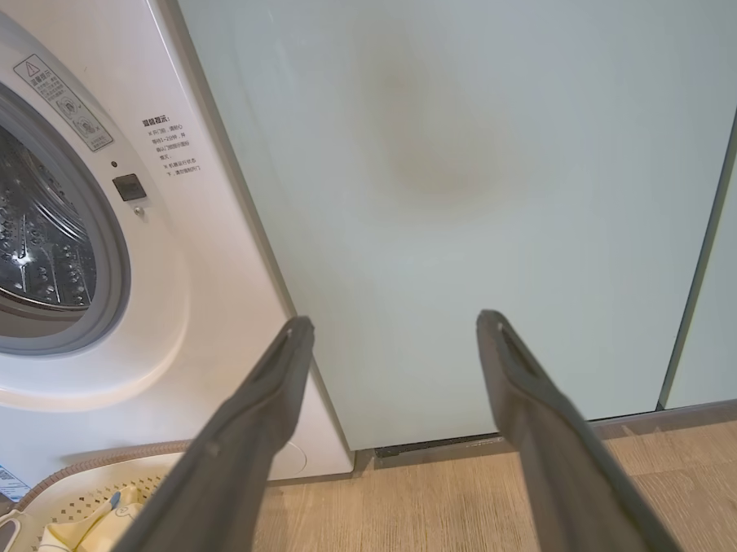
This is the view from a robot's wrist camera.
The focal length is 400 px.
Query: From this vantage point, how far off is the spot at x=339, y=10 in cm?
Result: Approximately 26 centimeters
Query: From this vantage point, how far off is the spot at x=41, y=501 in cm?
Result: Approximately 52 centimeters
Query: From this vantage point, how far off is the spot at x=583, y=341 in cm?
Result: Approximately 42 centimeters
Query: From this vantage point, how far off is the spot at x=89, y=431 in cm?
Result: Approximately 53 centimeters
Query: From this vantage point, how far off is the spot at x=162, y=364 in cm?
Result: Approximately 47 centimeters
